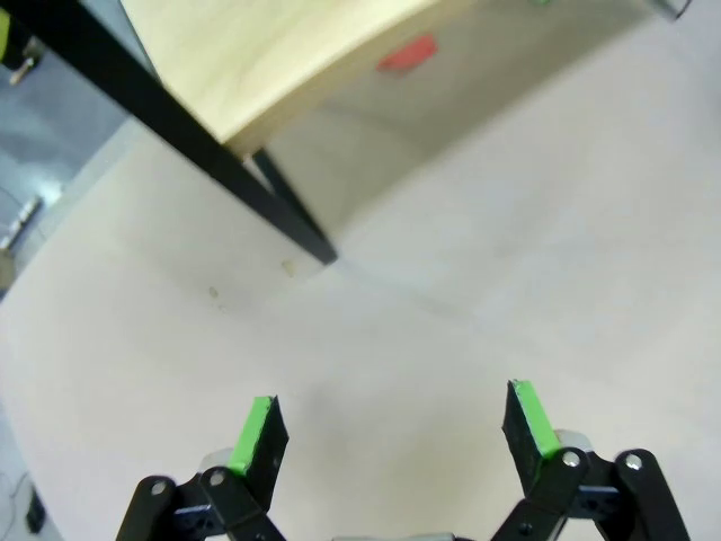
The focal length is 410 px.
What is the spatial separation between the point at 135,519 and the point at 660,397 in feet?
0.979

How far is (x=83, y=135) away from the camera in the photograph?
1.491 m

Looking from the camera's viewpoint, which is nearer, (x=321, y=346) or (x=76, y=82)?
(x=321, y=346)

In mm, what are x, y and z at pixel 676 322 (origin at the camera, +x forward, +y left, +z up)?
(227, -216, -31)

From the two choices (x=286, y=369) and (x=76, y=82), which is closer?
(x=286, y=369)

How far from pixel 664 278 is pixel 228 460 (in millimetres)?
283

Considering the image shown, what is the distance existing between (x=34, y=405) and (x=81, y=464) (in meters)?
0.087

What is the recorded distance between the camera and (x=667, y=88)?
248 mm

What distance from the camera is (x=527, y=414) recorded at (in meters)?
0.115

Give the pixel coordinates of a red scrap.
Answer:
[407, 53]

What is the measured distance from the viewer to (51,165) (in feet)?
4.985

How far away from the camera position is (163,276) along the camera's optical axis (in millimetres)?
290

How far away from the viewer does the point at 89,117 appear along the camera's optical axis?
4.926 feet

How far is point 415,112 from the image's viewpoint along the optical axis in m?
0.277

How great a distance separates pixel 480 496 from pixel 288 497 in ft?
0.423

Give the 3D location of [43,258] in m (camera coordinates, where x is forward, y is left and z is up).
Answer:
(0.320, 0.325, 0.019)

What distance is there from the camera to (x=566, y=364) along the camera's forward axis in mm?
238

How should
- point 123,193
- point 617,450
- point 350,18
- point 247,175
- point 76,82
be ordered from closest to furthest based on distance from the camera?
point 350,18, point 247,175, point 617,450, point 123,193, point 76,82
